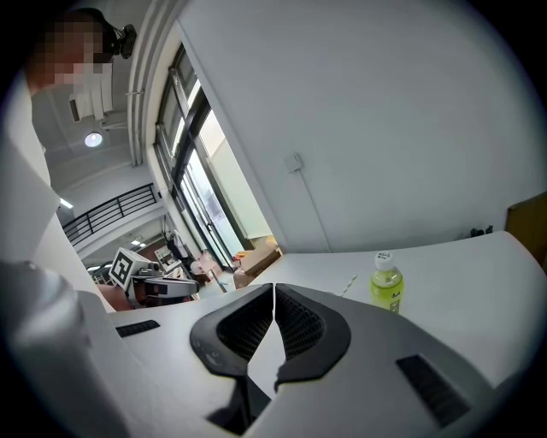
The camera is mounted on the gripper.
Depth to pixel column 212, row 190, please. Use cm. -> Roughly 168.8 cm.
Depth to pixel column 280, row 120, please. Use cm. -> Roughly 55.4 cm.
Depth to pixel column 349, row 127, please. Use cm. -> Roughly 41.4 cm.
Depth to pixel column 163, row 169, please. Use cm. -> Roughly 243.7 cm.
Depth to pixel column 241, row 158, please. Use cm. -> Roughly 78.6 cm.
Depth to pixel column 298, row 298, please. Use cm. -> Roughly 7.7 cm.
What depth would a depth sensor at the camera report for pixel column 185, row 174, in cm? -> Roughly 204.4 cm.
Work out how far pixel column 241, row 158 is from pixel column 280, row 120. Use cm. -> Roughly 35.5 cm.
